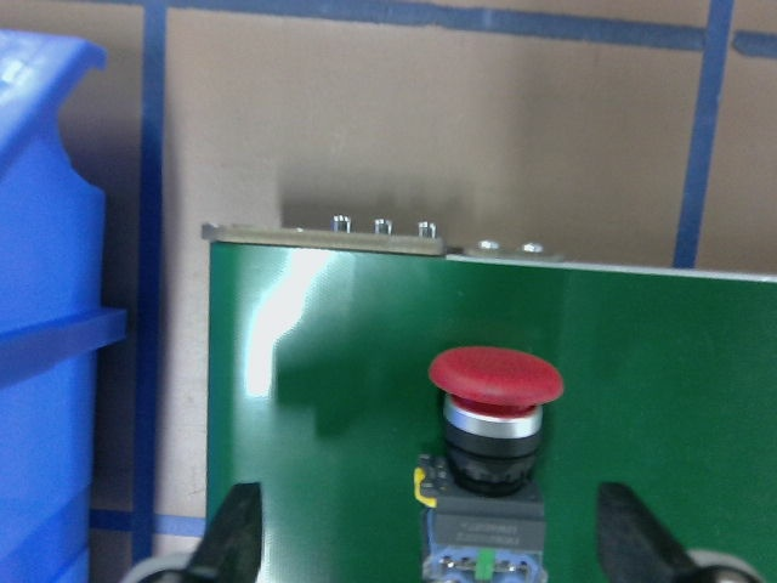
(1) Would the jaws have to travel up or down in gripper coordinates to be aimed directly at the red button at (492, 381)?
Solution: up
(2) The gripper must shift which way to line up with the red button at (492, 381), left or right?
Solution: right
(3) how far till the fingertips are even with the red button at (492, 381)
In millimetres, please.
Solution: 18
